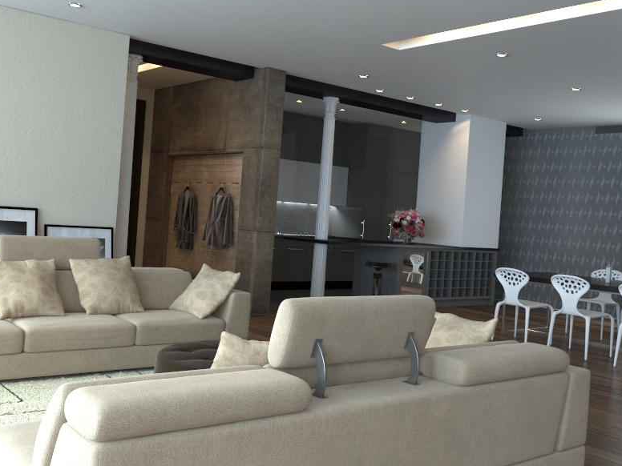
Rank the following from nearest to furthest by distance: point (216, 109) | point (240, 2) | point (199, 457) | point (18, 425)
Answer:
point (199, 457)
point (18, 425)
point (240, 2)
point (216, 109)

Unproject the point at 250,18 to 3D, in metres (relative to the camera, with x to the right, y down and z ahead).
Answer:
(-0.55, -1.94, 6.36)

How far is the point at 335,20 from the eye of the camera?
20.5ft

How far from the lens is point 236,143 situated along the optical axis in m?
8.92

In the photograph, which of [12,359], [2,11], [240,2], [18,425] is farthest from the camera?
[2,11]

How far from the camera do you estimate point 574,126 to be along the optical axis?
11502 mm

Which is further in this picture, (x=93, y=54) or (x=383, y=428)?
(x=93, y=54)

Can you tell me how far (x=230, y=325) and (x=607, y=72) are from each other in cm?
486

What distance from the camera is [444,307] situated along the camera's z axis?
1095 cm

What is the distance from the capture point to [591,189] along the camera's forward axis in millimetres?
11312

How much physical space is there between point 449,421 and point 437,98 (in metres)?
7.53

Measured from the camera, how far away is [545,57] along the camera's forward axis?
7.05 meters

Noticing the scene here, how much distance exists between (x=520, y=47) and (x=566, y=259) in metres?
5.76

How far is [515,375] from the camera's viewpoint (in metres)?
3.14

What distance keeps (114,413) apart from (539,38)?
18.4ft

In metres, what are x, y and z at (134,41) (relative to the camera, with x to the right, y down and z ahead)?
(-1.92, -2.09, 7.67)

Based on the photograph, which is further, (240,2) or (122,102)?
(122,102)

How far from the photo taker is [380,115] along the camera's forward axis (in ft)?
38.6

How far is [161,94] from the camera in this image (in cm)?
1055

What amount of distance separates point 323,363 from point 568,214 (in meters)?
9.94

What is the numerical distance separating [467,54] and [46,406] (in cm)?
514

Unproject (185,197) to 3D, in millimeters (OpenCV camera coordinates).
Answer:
(-1767, -504, 9997)
